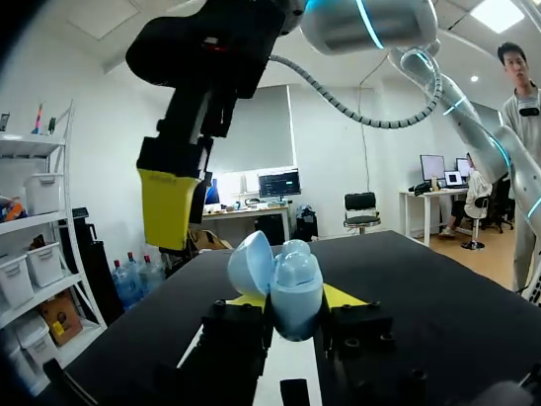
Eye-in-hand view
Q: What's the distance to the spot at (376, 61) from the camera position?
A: 196.8 centimetres
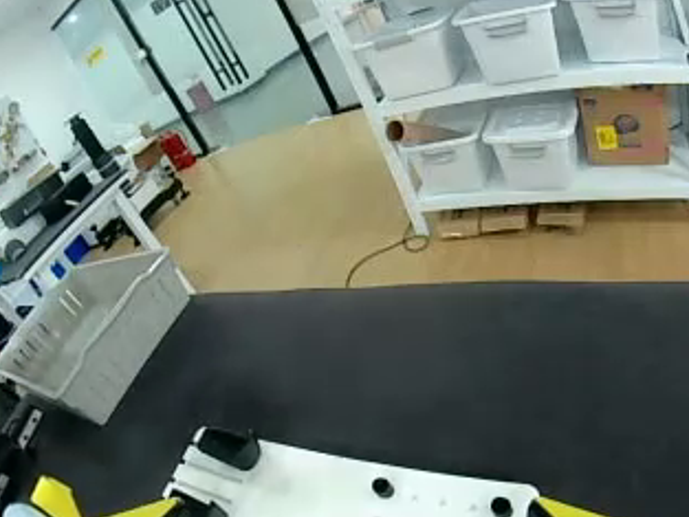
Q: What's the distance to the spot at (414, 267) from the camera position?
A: 174.2 centimetres
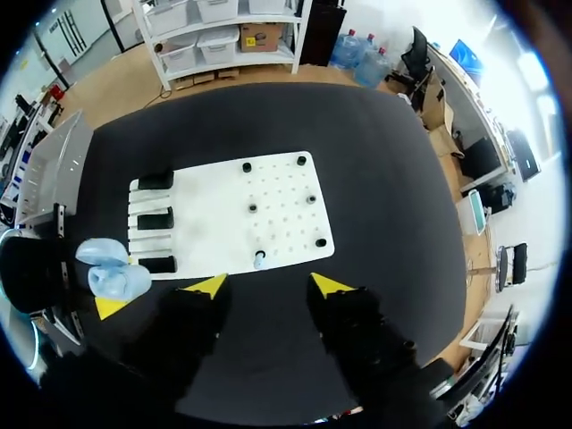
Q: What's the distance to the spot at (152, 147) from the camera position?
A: 27.2 centimetres
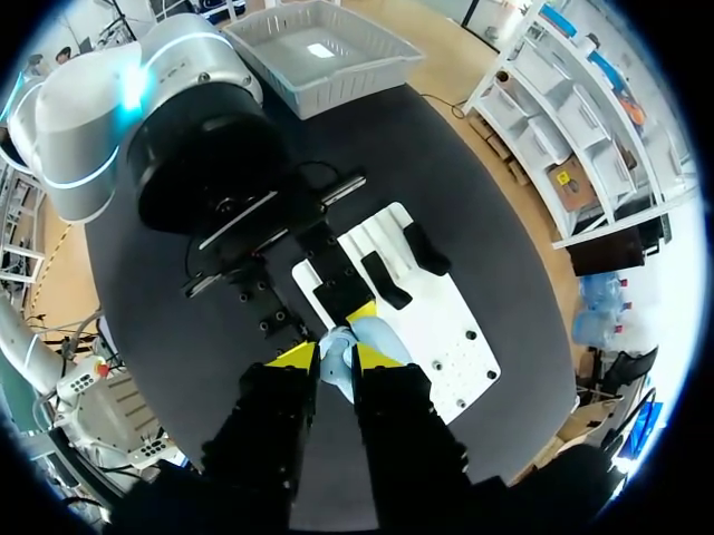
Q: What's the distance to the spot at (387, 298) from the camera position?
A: 24.2 centimetres
